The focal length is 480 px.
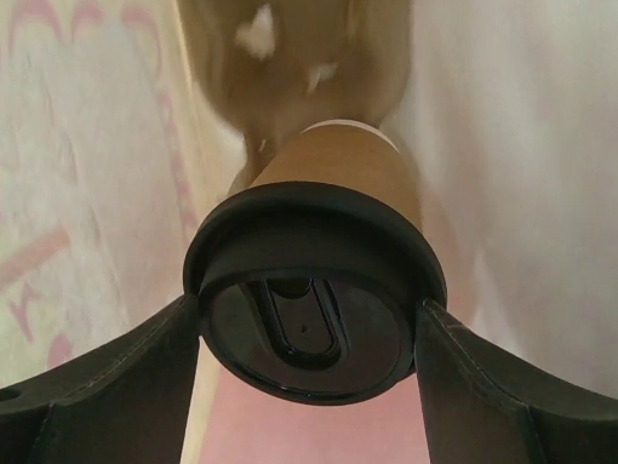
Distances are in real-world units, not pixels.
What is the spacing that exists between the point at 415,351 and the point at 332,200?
0.170 feet

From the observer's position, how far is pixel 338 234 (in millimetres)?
134

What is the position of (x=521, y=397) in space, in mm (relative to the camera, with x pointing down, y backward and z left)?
(24, -68, -31)

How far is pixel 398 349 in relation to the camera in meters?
0.144

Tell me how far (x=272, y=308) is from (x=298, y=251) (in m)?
0.025

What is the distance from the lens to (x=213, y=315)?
148 mm

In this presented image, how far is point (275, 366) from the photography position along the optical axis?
16.1 cm

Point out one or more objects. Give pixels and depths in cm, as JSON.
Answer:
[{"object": "tan paper cup", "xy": [338, 165], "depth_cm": 16.0}]

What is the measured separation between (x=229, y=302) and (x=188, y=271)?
0.073 feet

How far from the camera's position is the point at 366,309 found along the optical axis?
5.37 inches

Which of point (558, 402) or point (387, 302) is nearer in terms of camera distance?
point (558, 402)

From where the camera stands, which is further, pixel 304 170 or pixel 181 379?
pixel 304 170

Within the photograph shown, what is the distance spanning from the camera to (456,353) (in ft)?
0.312

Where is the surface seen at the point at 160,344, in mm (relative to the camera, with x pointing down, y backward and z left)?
(25, -107, 33)

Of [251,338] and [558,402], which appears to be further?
[251,338]

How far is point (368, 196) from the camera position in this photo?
13.8 centimetres

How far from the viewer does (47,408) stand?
0.064 metres
